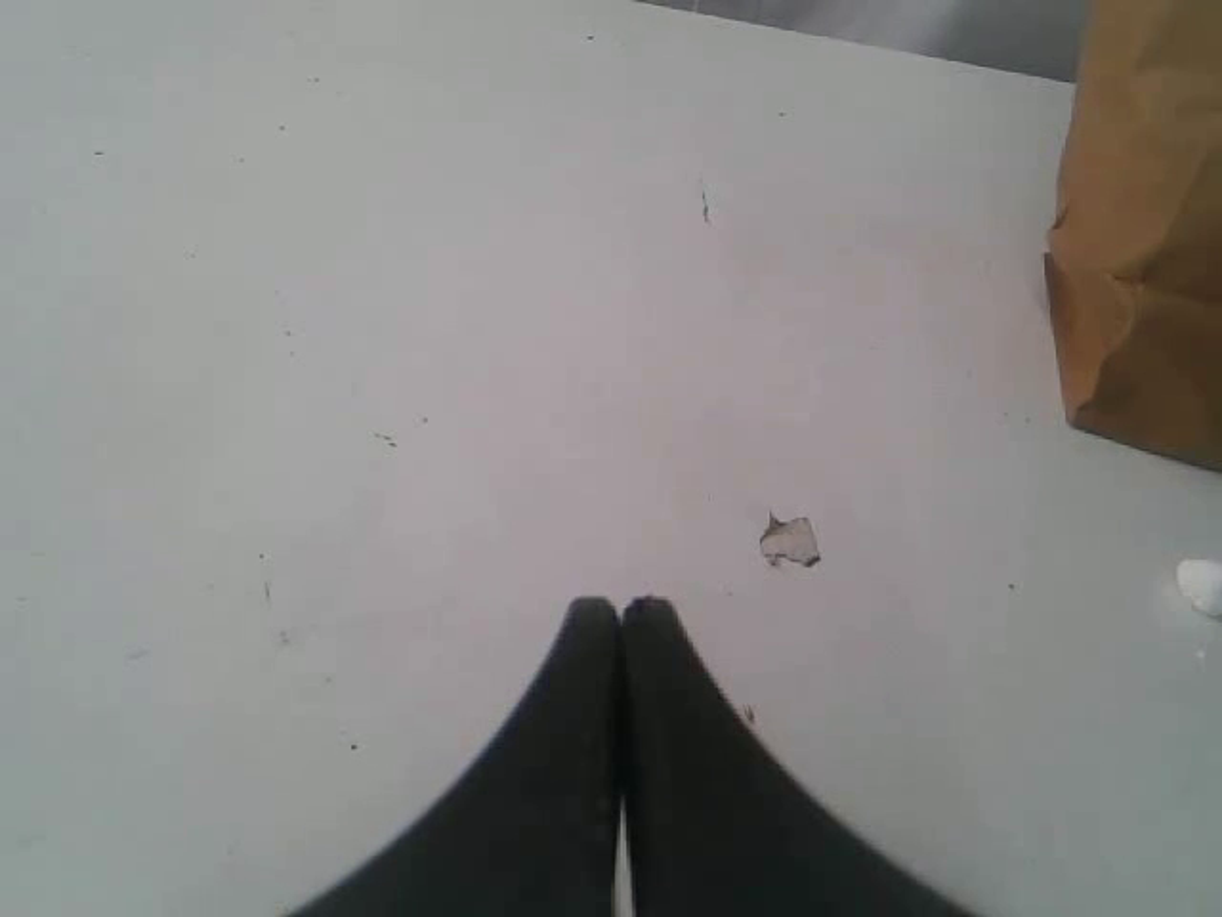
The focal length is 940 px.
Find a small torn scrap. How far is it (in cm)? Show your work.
Position in the image: (787, 539)
Endpoints: (760, 539), (816, 542)
Size in the image = √((816 - 760)² + (542 - 539)²) = 56 px
Actual size ≈ 1.9 cm
Distance = focal length × actual size / size in the image = 940 × 1.9 / 56 = 31.9 cm
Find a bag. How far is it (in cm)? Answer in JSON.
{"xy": [1135, 239], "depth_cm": 36.2}
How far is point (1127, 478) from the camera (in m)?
0.378
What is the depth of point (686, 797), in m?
0.074
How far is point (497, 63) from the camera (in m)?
0.552
